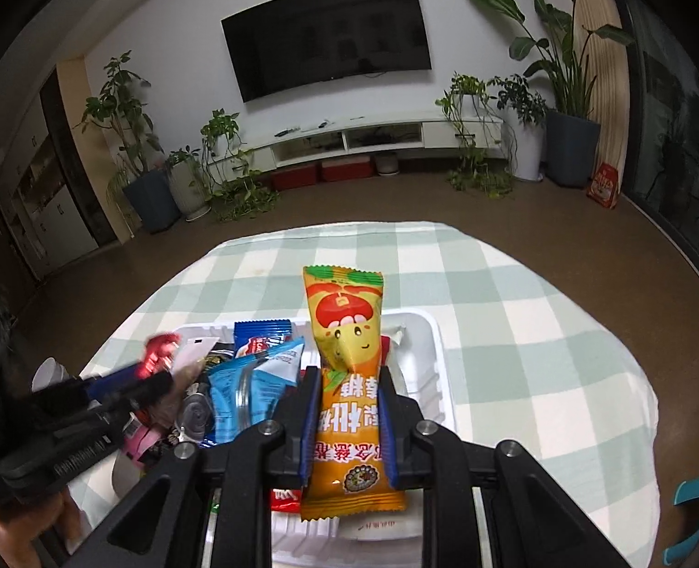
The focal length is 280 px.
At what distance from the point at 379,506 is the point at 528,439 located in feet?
0.47

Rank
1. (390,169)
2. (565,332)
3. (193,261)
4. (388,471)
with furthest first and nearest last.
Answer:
1. (390,169)
2. (193,261)
3. (565,332)
4. (388,471)

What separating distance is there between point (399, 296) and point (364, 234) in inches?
4.90

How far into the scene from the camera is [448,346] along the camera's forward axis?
0.752 feet

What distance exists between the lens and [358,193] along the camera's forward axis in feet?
5.75

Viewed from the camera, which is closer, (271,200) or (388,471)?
(388,471)

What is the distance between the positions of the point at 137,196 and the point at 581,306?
10.024ft

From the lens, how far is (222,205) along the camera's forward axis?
208.5cm

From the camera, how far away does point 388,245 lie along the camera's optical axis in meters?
0.35

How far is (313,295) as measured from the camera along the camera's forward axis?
0.12 metres

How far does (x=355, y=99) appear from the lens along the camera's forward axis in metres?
1.74

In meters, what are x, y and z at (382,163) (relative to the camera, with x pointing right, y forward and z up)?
(0.233, 1.879, 0.863)

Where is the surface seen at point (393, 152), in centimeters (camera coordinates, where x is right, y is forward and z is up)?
(31.0, 183.7, 93.8)

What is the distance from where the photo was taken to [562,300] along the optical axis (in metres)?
0.23

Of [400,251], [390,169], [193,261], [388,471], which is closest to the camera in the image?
[388,471]

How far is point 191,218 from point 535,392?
251.4 centimetres

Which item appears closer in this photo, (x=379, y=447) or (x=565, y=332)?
(x=379, y=447)

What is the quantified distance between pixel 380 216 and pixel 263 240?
114.9 cm

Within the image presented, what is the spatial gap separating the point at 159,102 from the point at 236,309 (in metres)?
2.55

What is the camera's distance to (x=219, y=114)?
170.2cm

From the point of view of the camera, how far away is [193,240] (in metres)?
1.78

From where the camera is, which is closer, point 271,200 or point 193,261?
point 193,261

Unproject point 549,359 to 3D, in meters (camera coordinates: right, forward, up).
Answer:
(0.174, 0.193, -0.062)
